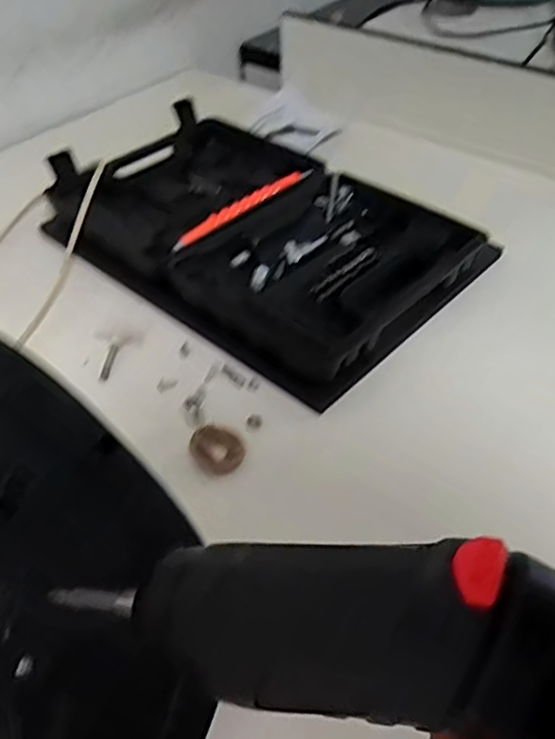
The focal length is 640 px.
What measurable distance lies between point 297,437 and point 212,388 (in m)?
0.071

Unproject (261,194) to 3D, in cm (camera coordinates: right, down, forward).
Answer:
(-1.4, -15.5, 56.6)

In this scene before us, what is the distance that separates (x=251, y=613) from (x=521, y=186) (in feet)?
2.049

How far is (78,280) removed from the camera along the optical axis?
1.773 feet

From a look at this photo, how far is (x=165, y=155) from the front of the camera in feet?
2.096

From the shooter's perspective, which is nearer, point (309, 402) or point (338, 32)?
point (309, 402)

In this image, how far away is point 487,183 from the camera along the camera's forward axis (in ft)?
2.304

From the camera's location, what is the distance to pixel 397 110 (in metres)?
0.728

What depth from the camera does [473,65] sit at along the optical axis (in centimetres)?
64.8

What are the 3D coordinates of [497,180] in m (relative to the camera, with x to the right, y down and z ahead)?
(0.239, -0.205, 0.690)

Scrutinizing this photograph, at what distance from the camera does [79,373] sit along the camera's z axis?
1.526 feet

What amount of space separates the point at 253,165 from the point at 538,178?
0.292 metres

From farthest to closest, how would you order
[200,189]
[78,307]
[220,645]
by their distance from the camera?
[200,189] > [78,307] > [220,645]

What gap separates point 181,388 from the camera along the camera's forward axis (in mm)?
450

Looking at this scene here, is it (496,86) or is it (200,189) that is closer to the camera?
(200,189)

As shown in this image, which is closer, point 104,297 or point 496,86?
point 104,297

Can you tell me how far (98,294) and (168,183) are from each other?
0.135 meters

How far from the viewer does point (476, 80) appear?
662 millimetres

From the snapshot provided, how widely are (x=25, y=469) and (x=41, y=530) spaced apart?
0.024m

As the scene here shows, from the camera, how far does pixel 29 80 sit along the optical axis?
29.67 inches

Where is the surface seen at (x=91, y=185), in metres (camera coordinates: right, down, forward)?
(-0.163, -0.161, 0.563)

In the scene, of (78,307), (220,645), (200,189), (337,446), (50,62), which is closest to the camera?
(220,645)

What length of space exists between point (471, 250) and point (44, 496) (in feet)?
1.289
